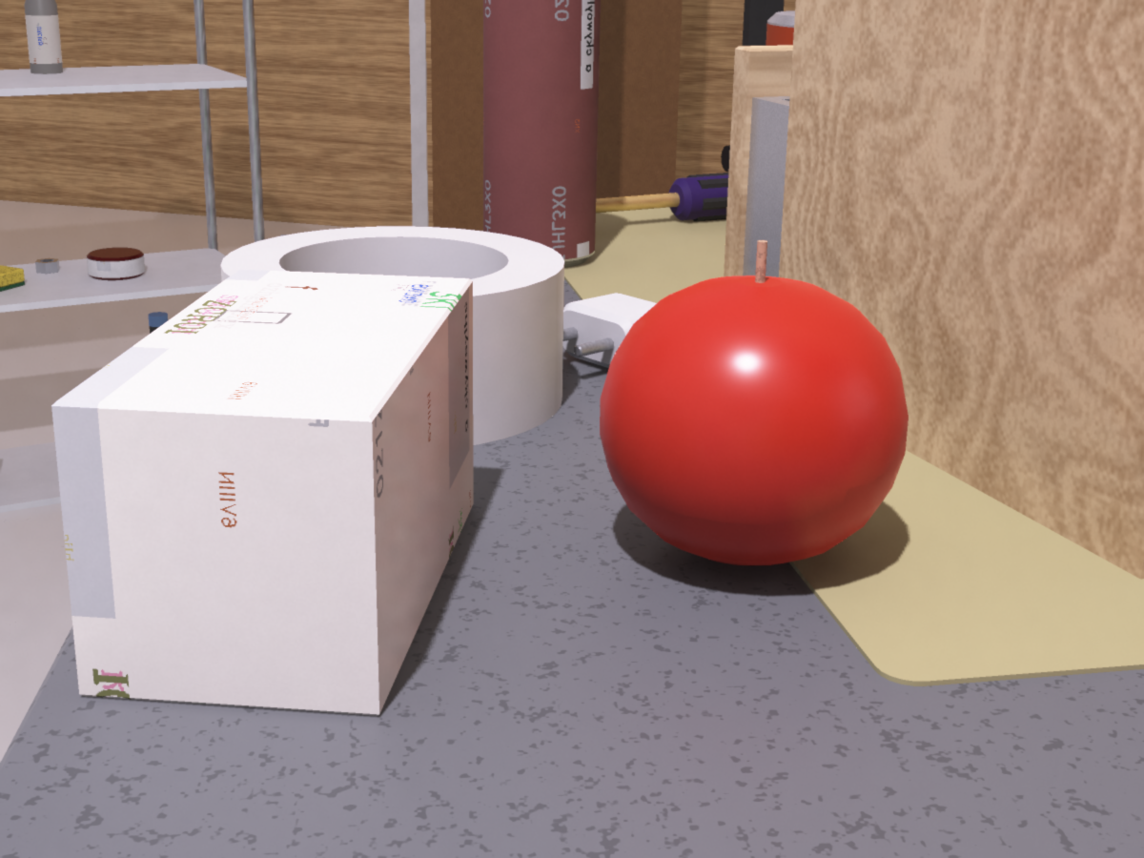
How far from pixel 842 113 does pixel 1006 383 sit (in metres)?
0.114

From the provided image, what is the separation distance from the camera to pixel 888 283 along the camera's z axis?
0.478 m

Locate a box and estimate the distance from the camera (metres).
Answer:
(269, 491), 0.304 metres

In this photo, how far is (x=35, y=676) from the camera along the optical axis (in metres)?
1.789

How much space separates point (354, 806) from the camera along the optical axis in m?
0.287

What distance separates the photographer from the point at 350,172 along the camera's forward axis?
4265mm

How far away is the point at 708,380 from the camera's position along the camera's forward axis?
35.6 cm

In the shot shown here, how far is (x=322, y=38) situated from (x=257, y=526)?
4.057m

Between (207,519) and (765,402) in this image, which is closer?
(207,519)

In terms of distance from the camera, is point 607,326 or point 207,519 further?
point 607,326

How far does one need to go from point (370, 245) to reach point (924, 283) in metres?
0.198

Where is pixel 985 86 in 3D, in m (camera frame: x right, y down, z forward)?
(0.114, -0.095, 0.424)

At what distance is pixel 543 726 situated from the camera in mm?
316

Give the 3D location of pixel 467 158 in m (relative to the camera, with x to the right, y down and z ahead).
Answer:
(-0.187, -0.484, 2.742)

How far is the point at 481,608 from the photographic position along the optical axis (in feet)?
1.209

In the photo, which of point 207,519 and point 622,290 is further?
point 622,290

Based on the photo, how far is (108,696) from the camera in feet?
1.060

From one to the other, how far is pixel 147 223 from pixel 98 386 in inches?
164.93
